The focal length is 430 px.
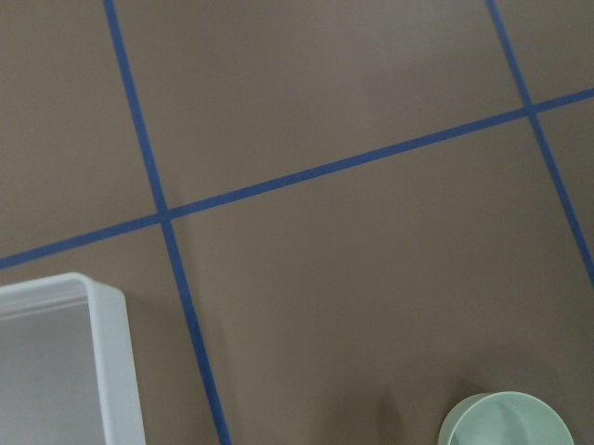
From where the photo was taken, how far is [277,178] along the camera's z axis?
42.8 cm

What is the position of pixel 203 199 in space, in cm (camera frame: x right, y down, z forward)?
(-9.1, -2.5, 41.9)

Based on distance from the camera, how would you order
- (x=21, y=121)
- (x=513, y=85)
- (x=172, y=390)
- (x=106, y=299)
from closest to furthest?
(x=106, y=299), (x=172, y=390), (x=21, y=121), (x=513, y=85)

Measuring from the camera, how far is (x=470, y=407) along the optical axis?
371 millimetres

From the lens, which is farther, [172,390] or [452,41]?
[452,41]

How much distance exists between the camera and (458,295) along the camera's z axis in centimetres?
42.5

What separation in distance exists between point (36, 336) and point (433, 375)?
367 millimetres

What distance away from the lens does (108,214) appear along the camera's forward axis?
1.341 feet

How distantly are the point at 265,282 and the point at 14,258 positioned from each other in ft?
0.76

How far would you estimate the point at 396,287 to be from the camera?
16.58 inches

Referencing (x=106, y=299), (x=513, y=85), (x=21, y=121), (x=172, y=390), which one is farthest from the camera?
(x=513, y=85)

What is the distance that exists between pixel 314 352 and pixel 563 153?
336 millimetres

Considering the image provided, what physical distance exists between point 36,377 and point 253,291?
0.670ft

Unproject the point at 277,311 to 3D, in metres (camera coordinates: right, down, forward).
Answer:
(-0.018, 0.082, 0.408)

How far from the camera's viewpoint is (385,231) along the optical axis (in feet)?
1.41

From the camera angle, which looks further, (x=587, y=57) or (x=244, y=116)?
(x=587, y=57)

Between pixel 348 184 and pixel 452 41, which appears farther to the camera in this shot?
pixel 452 41

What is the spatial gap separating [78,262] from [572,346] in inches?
19.06

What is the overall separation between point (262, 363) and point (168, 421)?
9.6 cm

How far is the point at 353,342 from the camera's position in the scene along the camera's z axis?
409 mm

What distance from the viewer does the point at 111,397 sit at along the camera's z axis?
0.31 m

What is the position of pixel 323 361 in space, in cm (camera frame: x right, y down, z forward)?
(2.4, 12.7, 40.4)

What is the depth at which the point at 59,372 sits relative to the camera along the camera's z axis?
1.253 ft
